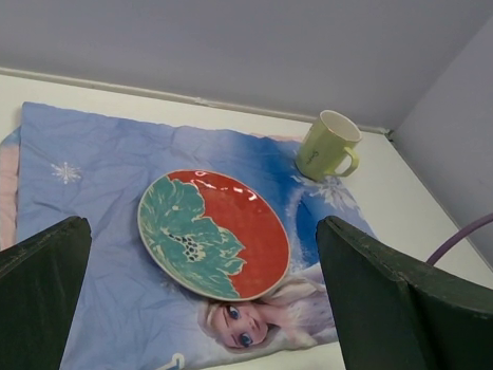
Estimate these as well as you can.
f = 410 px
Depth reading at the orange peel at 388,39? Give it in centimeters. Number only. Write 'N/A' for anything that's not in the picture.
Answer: N/A
